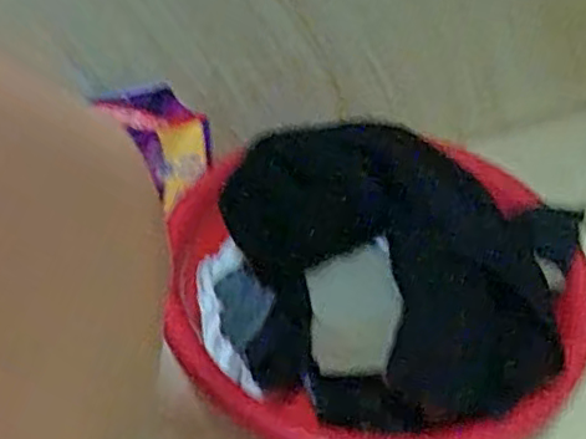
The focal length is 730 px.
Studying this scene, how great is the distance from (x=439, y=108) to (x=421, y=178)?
0.47 meters

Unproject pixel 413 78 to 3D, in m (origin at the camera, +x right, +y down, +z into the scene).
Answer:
(0.170, -0.198, 1.034)

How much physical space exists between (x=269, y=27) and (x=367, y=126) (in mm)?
178

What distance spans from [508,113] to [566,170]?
0.12 meters

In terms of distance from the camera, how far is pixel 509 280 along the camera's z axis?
1.976 ft

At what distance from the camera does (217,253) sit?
2.105 feet

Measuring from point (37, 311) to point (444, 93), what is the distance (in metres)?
0.67

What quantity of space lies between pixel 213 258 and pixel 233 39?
0.782 feet

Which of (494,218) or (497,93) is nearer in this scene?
(494,218)

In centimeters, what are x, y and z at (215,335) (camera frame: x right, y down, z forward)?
(-6.9, 10.3, 65.3)

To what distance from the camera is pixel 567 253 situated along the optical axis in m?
0.60

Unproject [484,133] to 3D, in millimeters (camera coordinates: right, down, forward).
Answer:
(269, -121, 1036)

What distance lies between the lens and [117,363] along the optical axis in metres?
0.55

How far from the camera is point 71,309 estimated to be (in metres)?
0.55

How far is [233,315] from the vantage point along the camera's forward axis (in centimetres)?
64.8

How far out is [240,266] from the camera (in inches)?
25.15

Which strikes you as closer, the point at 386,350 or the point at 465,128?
the point at 386,350

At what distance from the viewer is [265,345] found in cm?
64.4

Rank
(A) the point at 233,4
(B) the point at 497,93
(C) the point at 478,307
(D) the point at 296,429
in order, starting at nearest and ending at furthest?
(D) the point at 296,429 < (C) the point at 478,307 < (A) the point at 233,4 < (B) the point at 497,93

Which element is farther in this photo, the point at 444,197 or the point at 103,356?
the point at 444,197

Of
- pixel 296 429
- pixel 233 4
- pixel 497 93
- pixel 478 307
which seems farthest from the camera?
pixel 497 93

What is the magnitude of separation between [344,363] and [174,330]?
0.434ft

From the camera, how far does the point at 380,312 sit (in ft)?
1.81
